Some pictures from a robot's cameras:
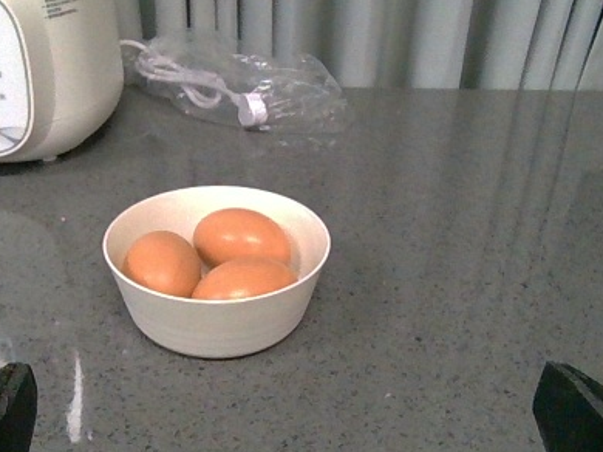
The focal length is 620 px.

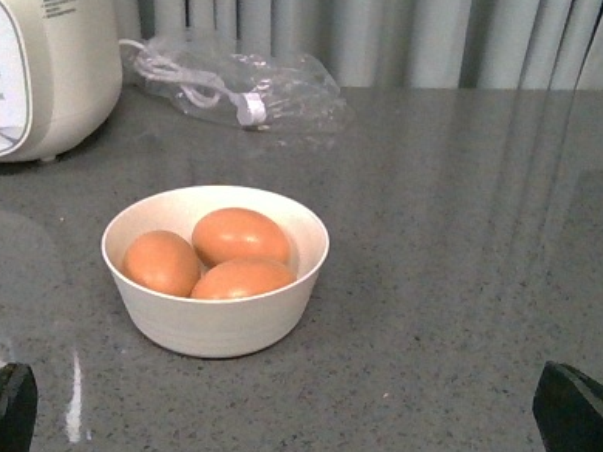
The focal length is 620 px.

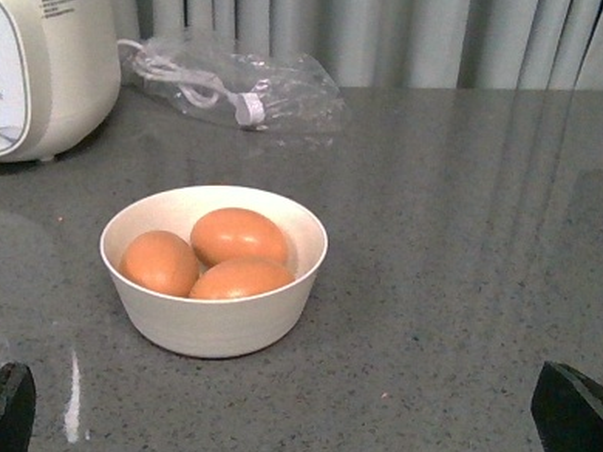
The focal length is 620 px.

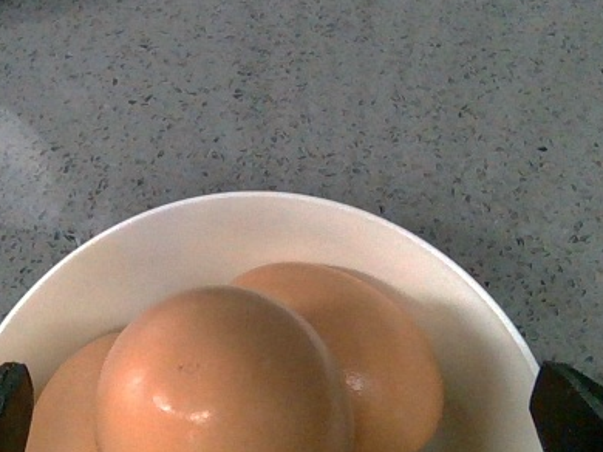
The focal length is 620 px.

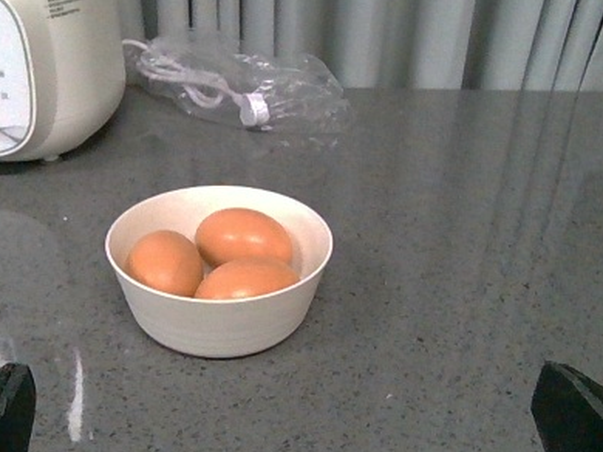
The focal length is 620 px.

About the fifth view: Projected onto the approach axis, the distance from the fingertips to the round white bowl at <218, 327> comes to 153 mm.
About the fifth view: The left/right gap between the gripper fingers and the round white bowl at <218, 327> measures 11 mm to the left.
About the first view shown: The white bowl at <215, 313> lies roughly 184 mm from the fingertips.
